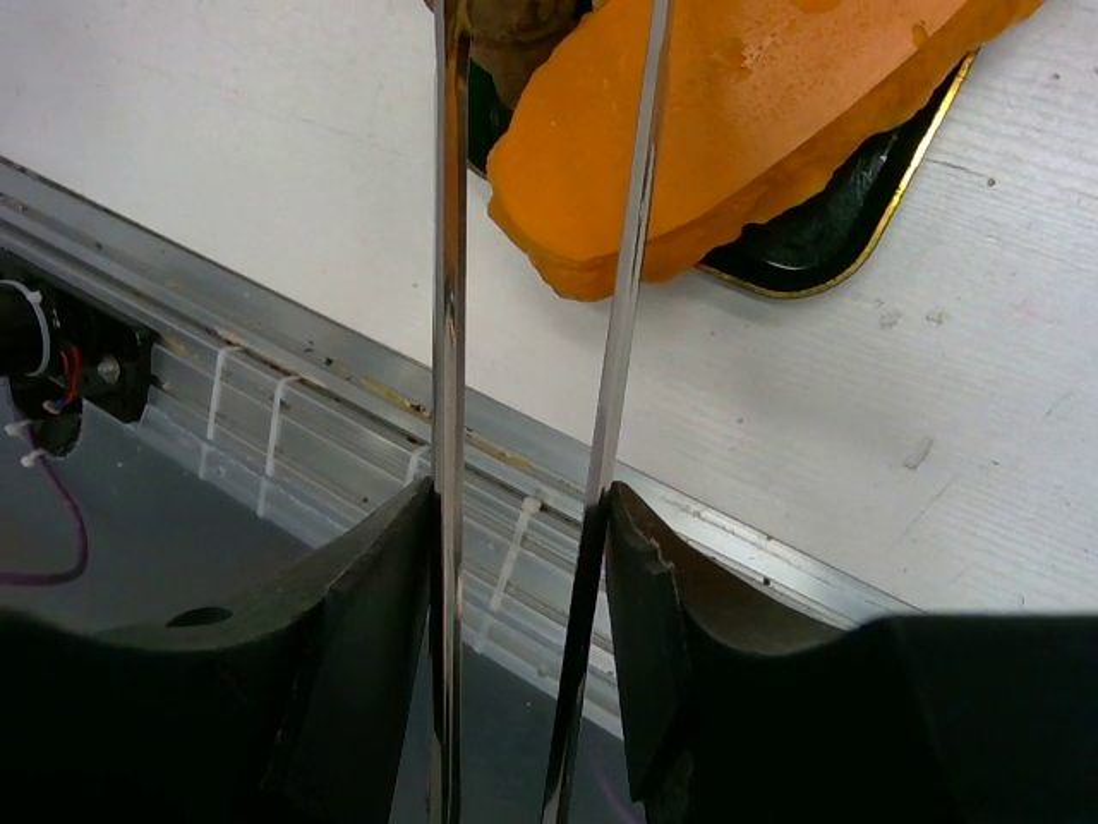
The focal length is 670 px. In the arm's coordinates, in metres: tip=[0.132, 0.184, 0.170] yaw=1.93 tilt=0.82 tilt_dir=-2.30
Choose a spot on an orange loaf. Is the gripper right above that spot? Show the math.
Orange loaf: pixel (779, 84)
Spot straight below the gripper: (698, 401)
Offset right in the picture ≈ 0.036 m
Offset up in the picture ≈ 0.106 m
Picture right, in the arm's axes = (cos(yaw), sin(yaw)) = (cos(1.93), sin(1.93)) = (-0.352, 0.936)
Picture up, in the arm's axes = (-sin(yaw), cos(yaw)) = (-0.936, -0.352)
Move = offset right · picture right + offset up · picture up = 0.036 · (-0.352, 0.936) + 0.106 · (-0.936, -0.352) = (-0.112, -0.004) m
Target = tip + move = (0.132, 0.184) + (-0.112, -0.004) = (0.020, 0.180) m
Distance to move = √((-0.112)² + (-0.004)²) = 0.112 m
Lined up (within 0.02 m)? 0.112 ≥ 0.02, so no
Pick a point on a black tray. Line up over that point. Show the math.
Black tray: pixel (802, 253)
Spot straight below the gripper: (698, 401)
Offset right in the picture ≈ 0.038 m
Offset up in the picture ≈ 0.062 m
Picture right, in the arm's axes = (cos(yaw), sin(yaw)) = (cos(1.93), sin(1.93)) = (-0.352, 0.936)
Picture up, in the arm's axes = (-sin(yaw), cos(yaw)) = (-0.936, -0.352)
Move = offset right · picture right + offset up · picture up = 0.038 · (-0.352, 0.936) + 0.062 · (-0.936, -0.352) = (-0.071, 0.014) m
Target = tip + move = (0.132, 0.184) + (-0.071, 0.014) = (0.061, 0.198) m
Distance to move = √((-0.071)² + 0.014²) = 0.072 m
Lined up to begin with (within 0.02 m)? 0.072 ≥ 0.02, so no
